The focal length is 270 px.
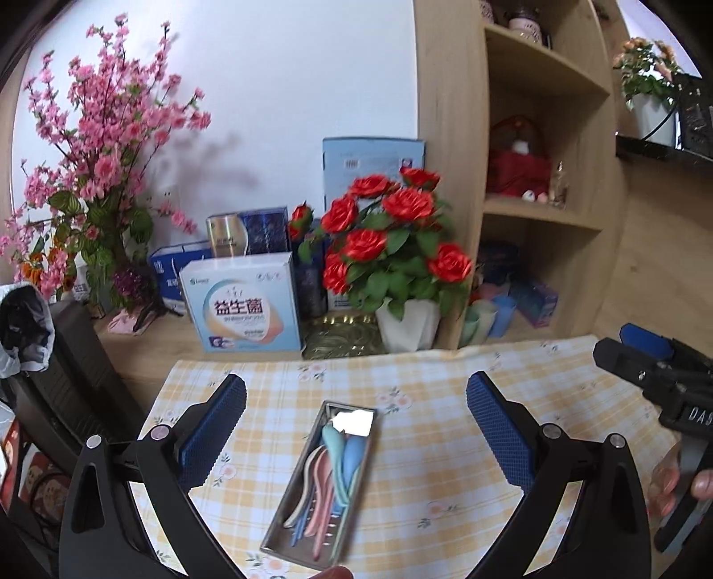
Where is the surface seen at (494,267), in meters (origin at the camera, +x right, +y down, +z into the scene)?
(0.464, -0.096, 0.822)

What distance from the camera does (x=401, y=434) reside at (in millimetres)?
433

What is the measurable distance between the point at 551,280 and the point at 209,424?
944 millimetres

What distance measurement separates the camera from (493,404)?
0.285 feet

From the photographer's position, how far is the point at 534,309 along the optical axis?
2.416ft

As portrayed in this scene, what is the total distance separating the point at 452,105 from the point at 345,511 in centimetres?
75.0

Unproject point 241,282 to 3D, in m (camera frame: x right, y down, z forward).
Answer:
(-0.254, -0.031, 0.578)

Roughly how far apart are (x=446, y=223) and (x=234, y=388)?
0.41m

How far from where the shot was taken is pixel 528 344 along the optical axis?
2.067 ft

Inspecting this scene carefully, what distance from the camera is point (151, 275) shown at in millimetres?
737

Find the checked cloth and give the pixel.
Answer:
(446, 468)

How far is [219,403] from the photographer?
0.09 meters

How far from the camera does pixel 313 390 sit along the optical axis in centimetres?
53.0

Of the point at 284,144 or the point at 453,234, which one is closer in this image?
the point at 453,234

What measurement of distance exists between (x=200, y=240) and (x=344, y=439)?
770 millimetres

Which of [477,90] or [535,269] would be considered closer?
[477,90]

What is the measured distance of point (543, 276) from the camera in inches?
29.79

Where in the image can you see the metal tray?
(276, 530)

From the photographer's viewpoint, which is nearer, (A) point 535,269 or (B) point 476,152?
(B) point 476,152
